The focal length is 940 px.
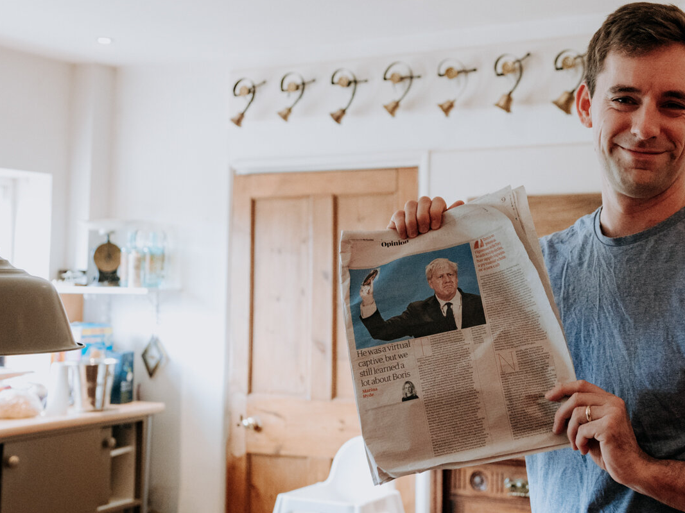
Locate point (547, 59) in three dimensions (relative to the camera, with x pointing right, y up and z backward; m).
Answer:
(0.84, 0.81, -3.73)

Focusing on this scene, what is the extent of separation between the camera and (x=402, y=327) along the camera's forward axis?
48.9 inches

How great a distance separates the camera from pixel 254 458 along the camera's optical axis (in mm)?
4525

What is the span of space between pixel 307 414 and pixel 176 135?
1.54m

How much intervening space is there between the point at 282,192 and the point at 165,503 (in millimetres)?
1617

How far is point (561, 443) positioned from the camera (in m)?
1.13

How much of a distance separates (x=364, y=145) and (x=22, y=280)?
2.76 m

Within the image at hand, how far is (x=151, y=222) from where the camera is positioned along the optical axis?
482cm

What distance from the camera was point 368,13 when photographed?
3.76 metres

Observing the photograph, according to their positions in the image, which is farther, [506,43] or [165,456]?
[165,456]

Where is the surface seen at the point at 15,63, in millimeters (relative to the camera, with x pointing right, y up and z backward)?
(-1546, 931, -4618)

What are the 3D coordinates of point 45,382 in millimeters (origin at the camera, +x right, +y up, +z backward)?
(-1306, -551, -4420)

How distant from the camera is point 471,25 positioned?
3912mm

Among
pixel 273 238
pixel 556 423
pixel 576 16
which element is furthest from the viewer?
pixel 273 238

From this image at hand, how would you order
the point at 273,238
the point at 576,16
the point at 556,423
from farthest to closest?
the point at 273,238, the point at 576,16, the point at 556,423

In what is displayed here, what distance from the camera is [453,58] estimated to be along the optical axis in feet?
13.0

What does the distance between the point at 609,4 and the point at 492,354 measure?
2.69m

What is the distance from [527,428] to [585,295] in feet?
0.67

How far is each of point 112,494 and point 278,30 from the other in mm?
2222

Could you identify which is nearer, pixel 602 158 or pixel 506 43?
pixel 602 158

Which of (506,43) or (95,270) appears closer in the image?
(506,43)

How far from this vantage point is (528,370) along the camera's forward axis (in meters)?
1.19

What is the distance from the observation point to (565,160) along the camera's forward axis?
367 centimetres
